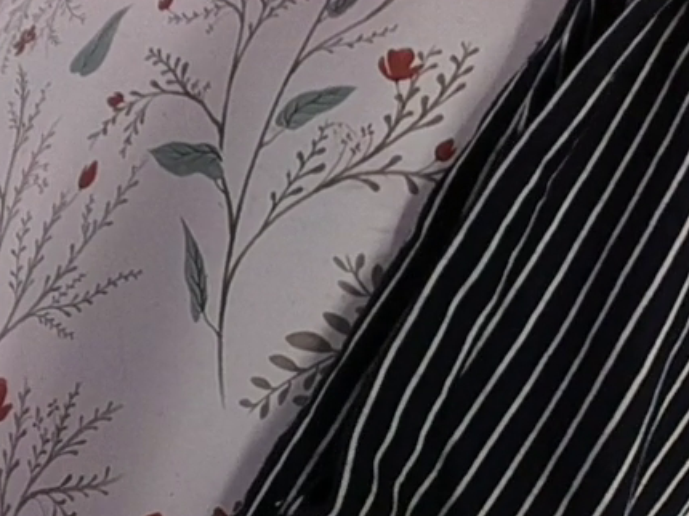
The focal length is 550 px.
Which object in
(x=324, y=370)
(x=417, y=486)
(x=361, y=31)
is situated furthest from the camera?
(x=361, y=31)

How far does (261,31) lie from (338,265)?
82mm

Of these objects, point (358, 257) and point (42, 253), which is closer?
point (358, 257)

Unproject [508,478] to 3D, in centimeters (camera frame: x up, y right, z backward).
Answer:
(-4.5, 3.3, -10.1)

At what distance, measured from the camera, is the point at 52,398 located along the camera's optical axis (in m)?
0.148

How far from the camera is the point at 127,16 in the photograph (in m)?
0.184

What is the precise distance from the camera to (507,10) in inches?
5.55

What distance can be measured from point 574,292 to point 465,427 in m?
0.037

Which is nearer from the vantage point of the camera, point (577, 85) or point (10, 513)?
point (577, 85)

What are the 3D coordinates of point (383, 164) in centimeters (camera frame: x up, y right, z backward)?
(2.4, 1.0, -13.7)

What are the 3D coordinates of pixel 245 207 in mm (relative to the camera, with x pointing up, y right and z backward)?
(14, -26, -145)

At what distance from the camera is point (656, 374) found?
98mm

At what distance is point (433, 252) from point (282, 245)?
0.135 ft

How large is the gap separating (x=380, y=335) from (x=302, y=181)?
0.049 meters

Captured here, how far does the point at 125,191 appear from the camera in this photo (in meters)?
0.159

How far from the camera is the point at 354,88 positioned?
0.146m

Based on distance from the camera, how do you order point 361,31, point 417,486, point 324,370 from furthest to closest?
1. point 361,31
2. point 324,370
3. point 417,486

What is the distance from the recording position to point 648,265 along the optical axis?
0.339ft

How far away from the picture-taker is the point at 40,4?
0.208 m

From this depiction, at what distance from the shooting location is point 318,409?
0.113 m

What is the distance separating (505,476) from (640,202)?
66 mm

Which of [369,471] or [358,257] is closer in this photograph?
[369,471]

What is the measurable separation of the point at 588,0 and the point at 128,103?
14.3 centimetres
